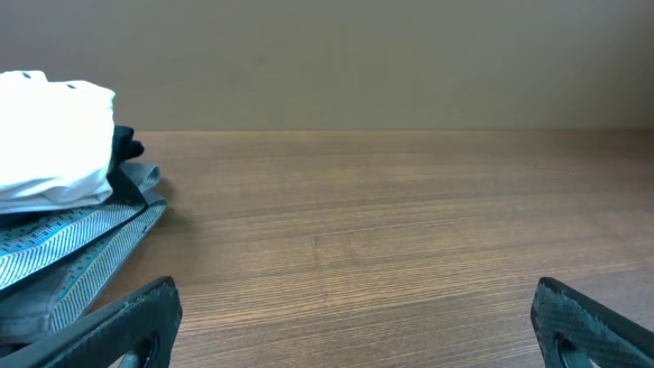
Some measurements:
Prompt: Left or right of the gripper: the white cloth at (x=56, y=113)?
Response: left

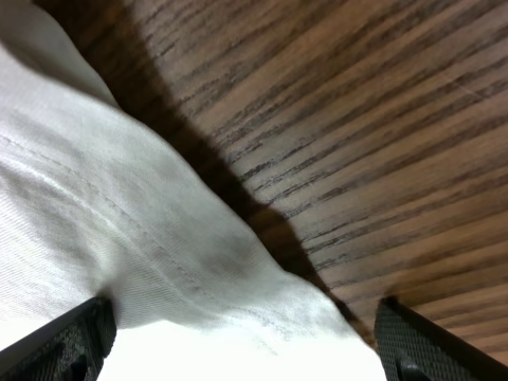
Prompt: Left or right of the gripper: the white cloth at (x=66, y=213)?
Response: left

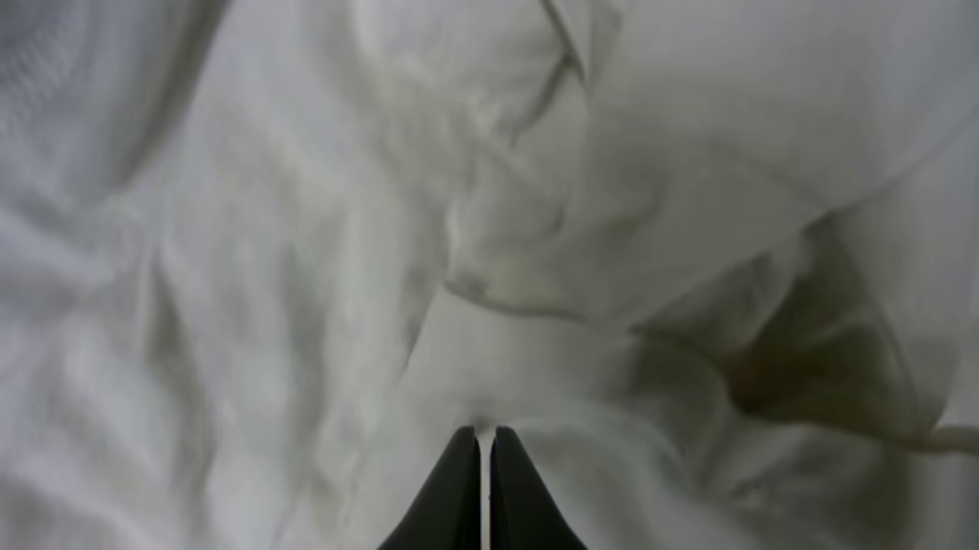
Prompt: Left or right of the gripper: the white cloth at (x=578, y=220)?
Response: right

